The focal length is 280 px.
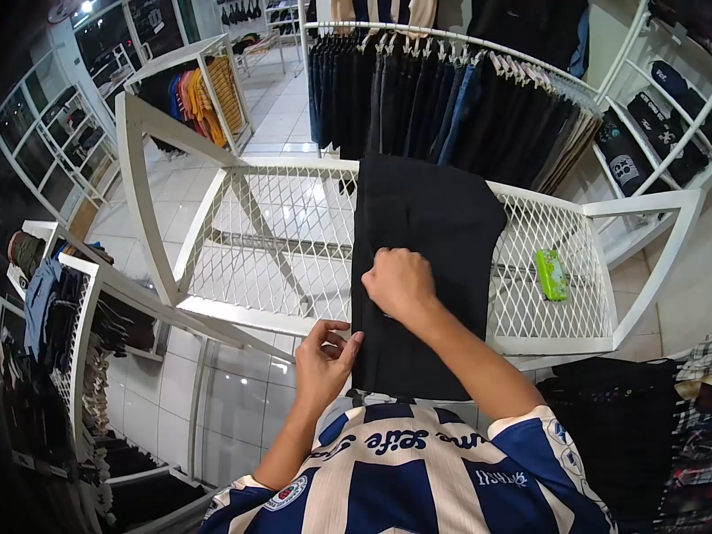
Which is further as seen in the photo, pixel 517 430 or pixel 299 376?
pixel 299 376

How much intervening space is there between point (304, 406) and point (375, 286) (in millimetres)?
195

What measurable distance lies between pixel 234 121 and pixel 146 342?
1901mm

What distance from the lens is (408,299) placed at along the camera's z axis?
1.096ft

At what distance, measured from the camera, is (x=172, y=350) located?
57.08 inches

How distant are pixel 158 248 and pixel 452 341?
505 mm

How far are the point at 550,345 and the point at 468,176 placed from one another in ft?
1.330

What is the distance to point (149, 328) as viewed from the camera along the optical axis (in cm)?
131.6

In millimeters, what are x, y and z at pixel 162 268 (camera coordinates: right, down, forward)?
(-366, 4, 423)

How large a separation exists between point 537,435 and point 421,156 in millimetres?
1369

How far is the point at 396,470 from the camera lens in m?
0.239

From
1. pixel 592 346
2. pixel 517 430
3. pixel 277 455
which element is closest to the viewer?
pixel 517 430

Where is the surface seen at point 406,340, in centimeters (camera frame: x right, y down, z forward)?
(7.5, 11.0, 39.8)

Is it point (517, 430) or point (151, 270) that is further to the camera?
point (151, 270)

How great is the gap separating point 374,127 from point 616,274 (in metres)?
2.357

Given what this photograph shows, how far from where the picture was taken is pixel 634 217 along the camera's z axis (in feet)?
3.221

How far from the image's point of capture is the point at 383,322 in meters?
0.404

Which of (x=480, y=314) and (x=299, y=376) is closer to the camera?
(x=299, y=376)

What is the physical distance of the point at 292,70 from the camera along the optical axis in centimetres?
295.7

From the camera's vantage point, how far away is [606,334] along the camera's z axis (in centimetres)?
39.6

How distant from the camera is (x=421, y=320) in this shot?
0.324 m

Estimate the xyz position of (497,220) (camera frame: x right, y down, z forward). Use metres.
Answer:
(0.288, -0.096, 0.502)

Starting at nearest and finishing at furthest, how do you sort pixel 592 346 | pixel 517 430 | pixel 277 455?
pixel 517 430
pixel 277 455
pixel 592 346
